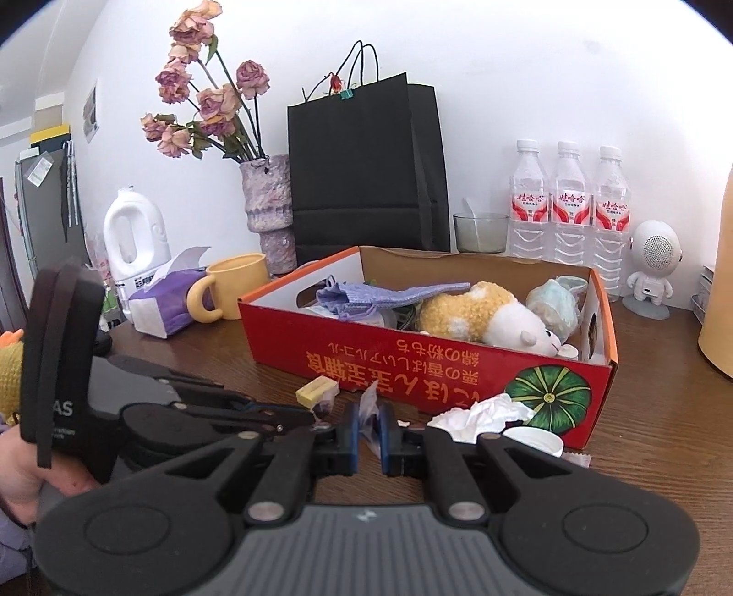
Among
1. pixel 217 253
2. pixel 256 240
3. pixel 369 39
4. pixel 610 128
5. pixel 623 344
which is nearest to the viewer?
pixel 623 344

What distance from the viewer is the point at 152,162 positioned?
3.181 ft

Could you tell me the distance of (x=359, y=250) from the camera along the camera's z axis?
491 mm

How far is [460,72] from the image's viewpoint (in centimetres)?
42.0

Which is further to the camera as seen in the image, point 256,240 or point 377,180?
point 256,240

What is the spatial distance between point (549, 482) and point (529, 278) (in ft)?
1.204

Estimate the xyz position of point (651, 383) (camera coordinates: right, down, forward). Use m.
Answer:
(0.272, 0.050, 0.241)

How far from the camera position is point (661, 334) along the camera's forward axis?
0.312m

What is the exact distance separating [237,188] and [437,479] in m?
0.895

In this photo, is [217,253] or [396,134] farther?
[217,253]

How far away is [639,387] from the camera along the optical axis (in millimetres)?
239

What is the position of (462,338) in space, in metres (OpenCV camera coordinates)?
(0.087, 0.007, 0.309)

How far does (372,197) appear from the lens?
1.600ft

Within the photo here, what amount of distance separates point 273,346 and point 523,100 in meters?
0.497

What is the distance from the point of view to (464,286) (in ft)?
1.104

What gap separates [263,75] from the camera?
436 millimetres

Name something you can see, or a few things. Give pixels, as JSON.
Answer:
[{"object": "white round lid", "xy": [534, 441]}, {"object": "crinkly clear plastic wrapper", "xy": [368, 408]}]

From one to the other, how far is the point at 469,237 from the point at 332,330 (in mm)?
317
